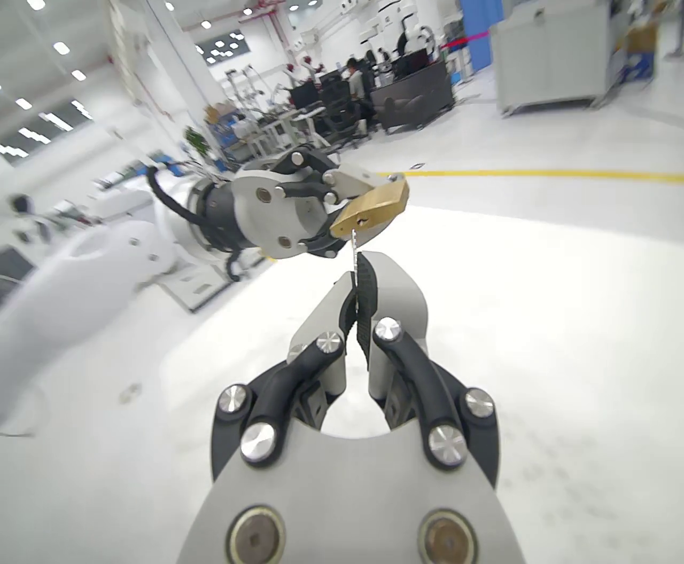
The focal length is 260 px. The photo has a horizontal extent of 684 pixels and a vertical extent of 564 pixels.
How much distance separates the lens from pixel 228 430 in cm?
6.4

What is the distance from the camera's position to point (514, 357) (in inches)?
9.96

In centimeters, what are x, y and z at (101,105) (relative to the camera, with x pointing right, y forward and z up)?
(-465.9, 445.3, 305.4)

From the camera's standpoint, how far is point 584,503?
0.155 m

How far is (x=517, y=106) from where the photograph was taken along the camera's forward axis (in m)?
2.554

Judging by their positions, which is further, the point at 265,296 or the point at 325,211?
the point at 265,296

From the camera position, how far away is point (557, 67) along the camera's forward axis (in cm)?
211.0

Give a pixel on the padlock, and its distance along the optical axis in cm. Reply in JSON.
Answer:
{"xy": [373, 208], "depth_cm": 15.1}

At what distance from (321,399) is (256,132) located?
5958mm

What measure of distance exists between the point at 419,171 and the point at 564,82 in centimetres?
148.7

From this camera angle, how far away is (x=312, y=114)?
413.8 cm

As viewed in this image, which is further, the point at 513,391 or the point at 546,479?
the point at 513,391

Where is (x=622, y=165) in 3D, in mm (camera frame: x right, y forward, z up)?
(1588, 1349, 570)

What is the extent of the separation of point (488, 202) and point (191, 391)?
178.9 cm

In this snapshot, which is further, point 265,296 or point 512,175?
point 512,175

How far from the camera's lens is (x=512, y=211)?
145.2 cm

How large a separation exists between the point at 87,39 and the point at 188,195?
6.621 m

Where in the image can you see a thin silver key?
[354,246]

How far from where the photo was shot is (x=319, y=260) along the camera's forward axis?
1.843 feet
